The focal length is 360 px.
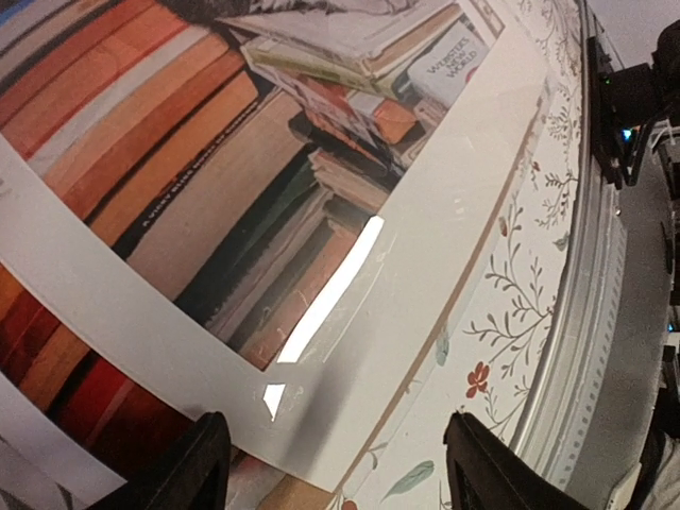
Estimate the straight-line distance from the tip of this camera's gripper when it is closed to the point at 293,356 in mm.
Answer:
30

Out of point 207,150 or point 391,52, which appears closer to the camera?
point 207,150

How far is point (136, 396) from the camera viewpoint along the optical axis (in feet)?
0.29

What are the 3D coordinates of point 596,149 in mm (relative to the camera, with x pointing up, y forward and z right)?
(90, 258, 232)

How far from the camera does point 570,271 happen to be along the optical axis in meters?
0.22

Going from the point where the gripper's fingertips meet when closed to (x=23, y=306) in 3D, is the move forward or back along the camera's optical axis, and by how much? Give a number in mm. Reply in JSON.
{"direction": "back", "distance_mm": 21}

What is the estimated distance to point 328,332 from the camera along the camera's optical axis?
119 mm

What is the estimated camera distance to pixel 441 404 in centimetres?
14.7

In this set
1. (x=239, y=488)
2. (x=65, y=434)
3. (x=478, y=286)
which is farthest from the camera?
(x=478, y=286)

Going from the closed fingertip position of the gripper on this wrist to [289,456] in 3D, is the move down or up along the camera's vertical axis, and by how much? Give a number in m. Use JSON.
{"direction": "down", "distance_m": 0.019}

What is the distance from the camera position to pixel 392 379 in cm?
13.3

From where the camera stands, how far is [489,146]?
0.559 ft

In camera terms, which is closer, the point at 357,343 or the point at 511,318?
the point at 357,343

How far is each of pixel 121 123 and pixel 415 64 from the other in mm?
124

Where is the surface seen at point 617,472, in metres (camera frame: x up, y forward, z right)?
(-0.286, 0.307, 0.362)

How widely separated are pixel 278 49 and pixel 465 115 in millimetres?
97

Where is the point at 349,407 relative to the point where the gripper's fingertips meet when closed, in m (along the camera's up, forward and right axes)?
(-0.005, 0.029, 0.004)

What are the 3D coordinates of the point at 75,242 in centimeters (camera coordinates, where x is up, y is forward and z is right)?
(0.2, 8.2, -7.2)

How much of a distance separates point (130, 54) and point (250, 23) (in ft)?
0.14

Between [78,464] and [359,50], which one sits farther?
[359,50]

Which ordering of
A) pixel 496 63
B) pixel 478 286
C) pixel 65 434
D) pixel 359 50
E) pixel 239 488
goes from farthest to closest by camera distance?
pixel 496 63 → pixel 478 286 → pixel 359 50 → pixel 239 488 → pixel 65 434

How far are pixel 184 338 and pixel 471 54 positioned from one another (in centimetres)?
19.3

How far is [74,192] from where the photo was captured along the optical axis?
0.08 metres

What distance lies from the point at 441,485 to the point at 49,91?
0.22 metres

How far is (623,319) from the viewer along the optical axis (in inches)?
11.27

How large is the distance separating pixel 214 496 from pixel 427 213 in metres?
0.13

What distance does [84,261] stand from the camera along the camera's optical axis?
8.3 centimetres
